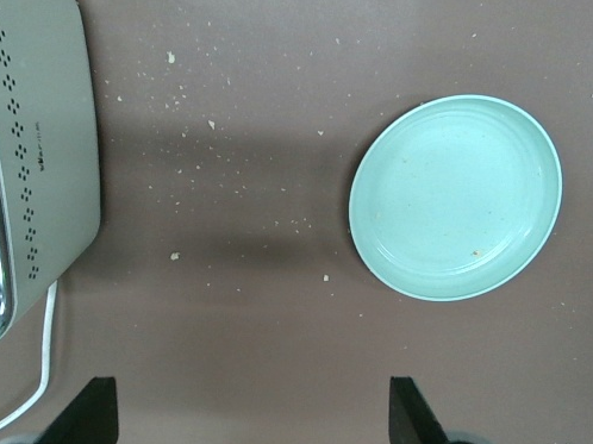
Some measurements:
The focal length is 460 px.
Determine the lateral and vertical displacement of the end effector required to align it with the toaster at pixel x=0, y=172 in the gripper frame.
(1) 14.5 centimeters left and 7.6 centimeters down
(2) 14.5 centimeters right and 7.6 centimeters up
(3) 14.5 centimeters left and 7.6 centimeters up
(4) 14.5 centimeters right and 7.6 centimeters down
(3) 14.5 centimeters left and 7.6 centimeters up
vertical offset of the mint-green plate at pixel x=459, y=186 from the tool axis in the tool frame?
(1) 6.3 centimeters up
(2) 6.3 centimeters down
(1) 6.3 centimeters up
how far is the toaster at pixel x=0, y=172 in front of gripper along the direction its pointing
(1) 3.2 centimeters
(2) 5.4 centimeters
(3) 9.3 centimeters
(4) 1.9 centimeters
(3) 9.3 centimeters
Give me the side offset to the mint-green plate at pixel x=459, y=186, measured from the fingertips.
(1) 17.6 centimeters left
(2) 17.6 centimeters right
(2) 17.6 centimeters right
